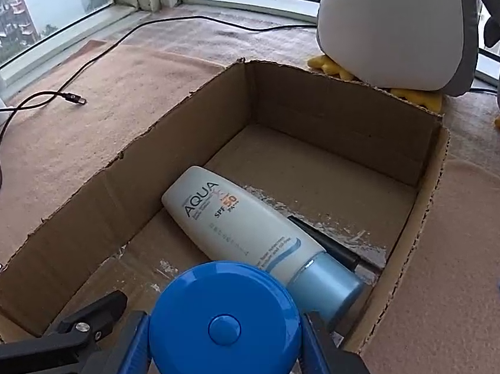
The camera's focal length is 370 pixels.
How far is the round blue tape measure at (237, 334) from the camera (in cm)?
11.3
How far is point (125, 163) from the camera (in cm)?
21.8
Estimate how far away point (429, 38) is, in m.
0.261
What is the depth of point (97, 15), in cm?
52.0
